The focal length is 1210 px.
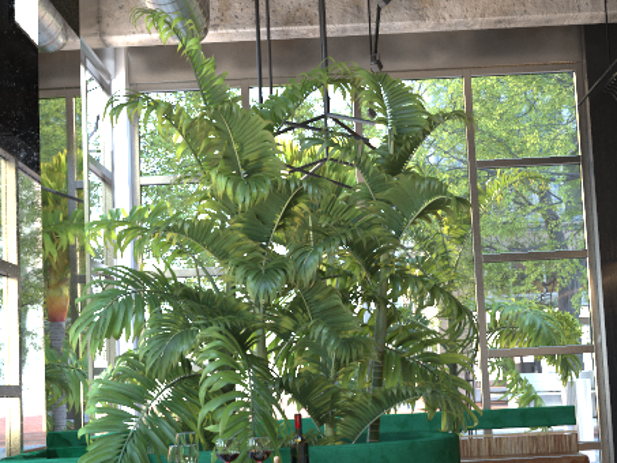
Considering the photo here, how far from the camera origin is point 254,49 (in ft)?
34.5

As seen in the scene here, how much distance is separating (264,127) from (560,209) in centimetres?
403

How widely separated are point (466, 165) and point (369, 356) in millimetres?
4346

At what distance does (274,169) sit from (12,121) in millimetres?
1441

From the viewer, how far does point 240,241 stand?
654cm

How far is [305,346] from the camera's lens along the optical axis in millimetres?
6479

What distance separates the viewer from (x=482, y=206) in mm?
10398

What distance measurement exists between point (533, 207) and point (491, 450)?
2.10 m

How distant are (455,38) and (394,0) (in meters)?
0.97

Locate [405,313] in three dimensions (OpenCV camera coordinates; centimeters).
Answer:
(83, 70, 1031)

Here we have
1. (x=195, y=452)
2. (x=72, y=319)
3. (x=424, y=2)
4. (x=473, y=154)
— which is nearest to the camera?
(x=195, y=452)

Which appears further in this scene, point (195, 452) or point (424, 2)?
point (424, 2)

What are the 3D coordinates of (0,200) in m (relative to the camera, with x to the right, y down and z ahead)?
(-1.57, -0.16, 6.20)

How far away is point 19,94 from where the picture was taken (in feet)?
20.5

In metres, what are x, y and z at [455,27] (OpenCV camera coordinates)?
(1.20, -1.67, 9.91)

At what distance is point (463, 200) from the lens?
6337 millimetres

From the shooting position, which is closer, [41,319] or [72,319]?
[41,319]

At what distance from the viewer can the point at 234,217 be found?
6.63m

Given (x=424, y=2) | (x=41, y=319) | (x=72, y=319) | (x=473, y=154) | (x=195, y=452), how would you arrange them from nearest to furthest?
(x=195, y=452) < (x=41, y=319) < (x=72, y=319) < (x=424, y=2) < (x=473, y=154)

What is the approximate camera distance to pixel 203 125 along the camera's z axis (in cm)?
664

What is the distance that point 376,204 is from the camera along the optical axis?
6.70m

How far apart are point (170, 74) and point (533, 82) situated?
10.3ft
